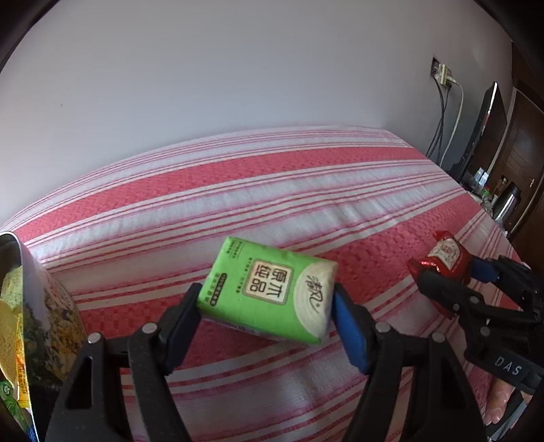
In this picture, how far from the camera is the spot at pixel (x=311, y=353)?
A) 4.3 inches
B) 8.1 inches
A
What's nearer the camera in this picture, the spot at pixel (x=395, y=260) or the spot at pixel (x=429, y=325)?
A) the spot at pixel (x=429, y=325)
B) the spot at pixel (x=395, y=260)
A
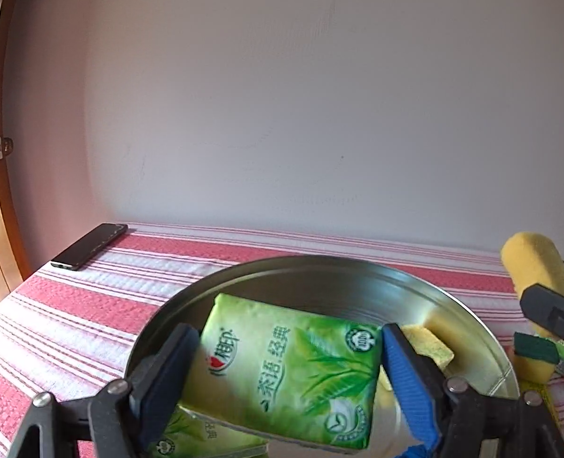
In this picture, how far from the camera is the spot at pixel (x=169, y=454)?
A) 2.9 inches
B) 7.3 inches
C) 4.6 inches
C
What's nearer the camera in this picture, the spot at pixel (x=476, y=359) or the spot at pixel (x=180, y=418)?
A) the spot at pixel (x=476, y=359)
B) the spot at pixel (x=180, y=418)
B
